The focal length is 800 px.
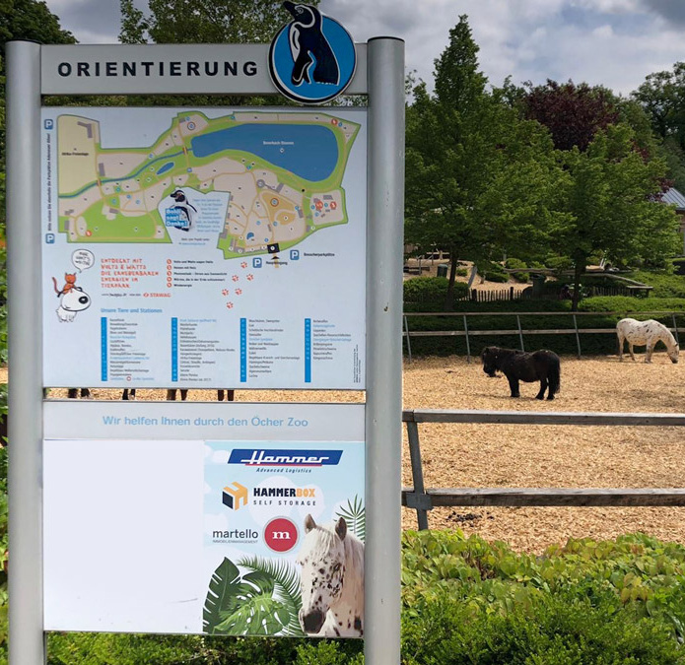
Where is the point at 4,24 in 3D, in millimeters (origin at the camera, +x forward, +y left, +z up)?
(27094, 11497, 10492)

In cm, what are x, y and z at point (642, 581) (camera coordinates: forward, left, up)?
(399, -150, -125)

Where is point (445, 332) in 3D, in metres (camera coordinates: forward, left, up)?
(19.81, -2.55, 0.00)

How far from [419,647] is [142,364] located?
1.60 m

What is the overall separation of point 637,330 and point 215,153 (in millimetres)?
19332

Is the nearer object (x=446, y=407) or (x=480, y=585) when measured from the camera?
(x=480, y=585)

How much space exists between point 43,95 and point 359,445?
1.60m

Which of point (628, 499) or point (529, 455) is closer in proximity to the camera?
point (628, 499)

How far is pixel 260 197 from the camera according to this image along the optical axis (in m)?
2.72

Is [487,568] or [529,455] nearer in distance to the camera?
[487,568]

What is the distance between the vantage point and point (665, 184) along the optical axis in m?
49.2

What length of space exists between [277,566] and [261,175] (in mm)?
1355

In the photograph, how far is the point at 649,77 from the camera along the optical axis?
78.3 m

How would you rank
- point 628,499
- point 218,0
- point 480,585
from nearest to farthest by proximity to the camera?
point 480,585
point 628,499
point 218,0

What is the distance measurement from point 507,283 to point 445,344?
60.4 feet

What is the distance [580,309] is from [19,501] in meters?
23.4

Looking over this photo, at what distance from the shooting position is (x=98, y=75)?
8.77 ft

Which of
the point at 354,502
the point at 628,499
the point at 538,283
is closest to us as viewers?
the point at 354,502

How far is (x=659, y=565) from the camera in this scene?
13.8 ft

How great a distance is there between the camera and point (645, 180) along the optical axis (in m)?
25.3

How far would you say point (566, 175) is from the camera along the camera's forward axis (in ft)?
82.4

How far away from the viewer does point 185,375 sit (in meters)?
2.73

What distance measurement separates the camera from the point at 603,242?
2448 cm
